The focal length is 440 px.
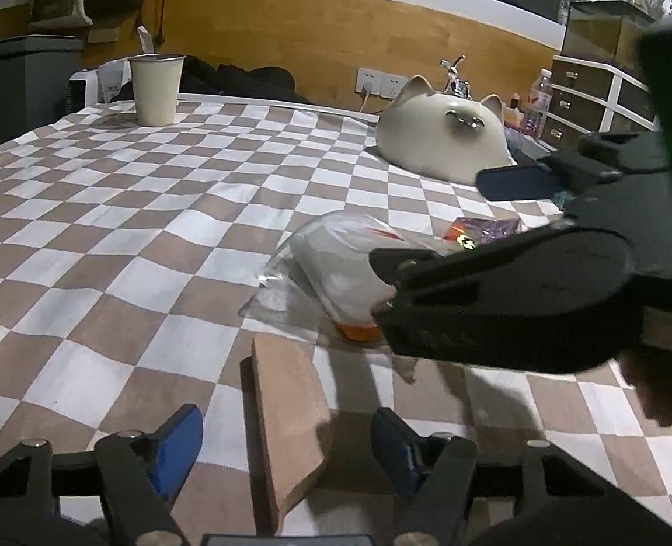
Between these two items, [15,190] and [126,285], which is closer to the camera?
[126,285]

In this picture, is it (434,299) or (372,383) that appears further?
(372,383)

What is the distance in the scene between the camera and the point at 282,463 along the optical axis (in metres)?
0.134

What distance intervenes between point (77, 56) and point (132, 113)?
1038mm

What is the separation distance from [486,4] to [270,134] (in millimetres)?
1243

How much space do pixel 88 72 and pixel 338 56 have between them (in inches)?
33.19

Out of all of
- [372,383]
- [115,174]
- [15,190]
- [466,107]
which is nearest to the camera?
[372,383]

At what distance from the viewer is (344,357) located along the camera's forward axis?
0.210 m

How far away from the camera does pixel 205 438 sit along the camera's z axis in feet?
0.502

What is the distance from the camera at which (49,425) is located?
0.137m

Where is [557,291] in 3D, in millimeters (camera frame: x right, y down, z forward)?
(57, 4, 101)

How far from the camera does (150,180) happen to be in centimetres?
37.9

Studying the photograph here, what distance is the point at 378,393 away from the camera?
0.193 meters

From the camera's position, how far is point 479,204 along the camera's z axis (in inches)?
18.41

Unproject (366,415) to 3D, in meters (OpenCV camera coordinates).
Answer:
(0.014, 0.061, 0.180)

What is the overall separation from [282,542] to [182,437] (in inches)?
2.65

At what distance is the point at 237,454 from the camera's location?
0.493 ft

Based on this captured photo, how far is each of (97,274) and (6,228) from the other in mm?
119

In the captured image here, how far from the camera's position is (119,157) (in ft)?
1.407

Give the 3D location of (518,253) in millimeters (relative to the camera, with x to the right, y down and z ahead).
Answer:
(58, -7, 130)

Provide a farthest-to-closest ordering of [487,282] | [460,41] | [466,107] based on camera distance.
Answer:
[460,41] > [466,107] > [487,282]

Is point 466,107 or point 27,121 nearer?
point 466,107

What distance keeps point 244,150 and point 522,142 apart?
955 millimetres
